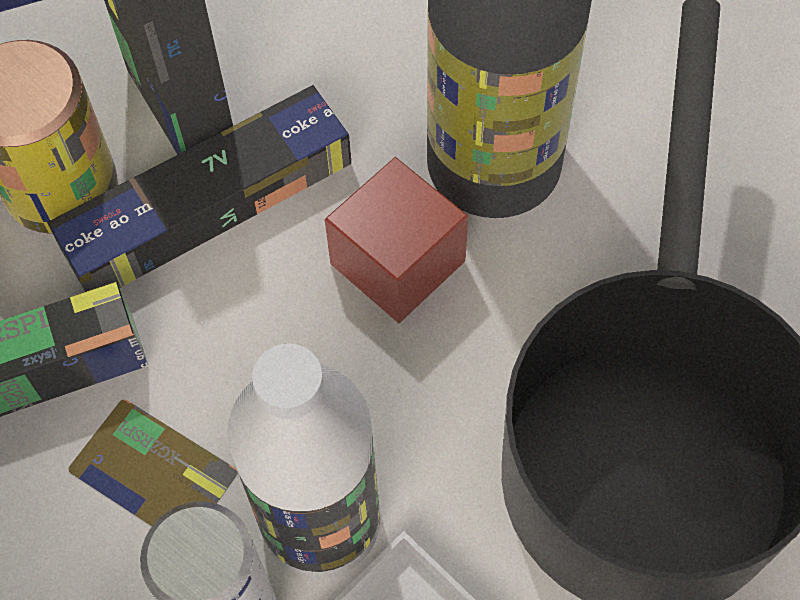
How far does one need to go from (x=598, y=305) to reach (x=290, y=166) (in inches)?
8.47

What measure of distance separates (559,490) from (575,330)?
9.3 cm

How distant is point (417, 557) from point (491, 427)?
0.091 m

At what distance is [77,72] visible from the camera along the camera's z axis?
30.66 inches

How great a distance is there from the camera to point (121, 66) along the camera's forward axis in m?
0.910

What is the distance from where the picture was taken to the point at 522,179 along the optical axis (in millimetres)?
816

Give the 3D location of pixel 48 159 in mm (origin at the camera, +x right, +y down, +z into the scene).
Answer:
(-203, -81, 778)

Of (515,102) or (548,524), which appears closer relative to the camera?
(548,524)

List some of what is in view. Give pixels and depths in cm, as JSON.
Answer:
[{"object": "box", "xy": [202, 191], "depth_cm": 82.4}, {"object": "card", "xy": [149, 465], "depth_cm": 78.5}]

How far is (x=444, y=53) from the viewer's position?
0.728m

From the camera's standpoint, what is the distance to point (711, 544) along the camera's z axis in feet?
2.480

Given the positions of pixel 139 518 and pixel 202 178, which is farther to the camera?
pixel 202 178

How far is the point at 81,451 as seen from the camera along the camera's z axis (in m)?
0.789

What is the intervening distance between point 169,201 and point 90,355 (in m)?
0.110

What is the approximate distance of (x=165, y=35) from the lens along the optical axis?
29.62 inches

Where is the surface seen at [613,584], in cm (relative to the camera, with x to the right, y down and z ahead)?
(11.0, 14.6, 69.2)

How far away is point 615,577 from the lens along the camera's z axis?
0.679 meters

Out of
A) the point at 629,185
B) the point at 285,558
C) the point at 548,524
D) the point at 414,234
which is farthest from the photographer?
the point at 629,185
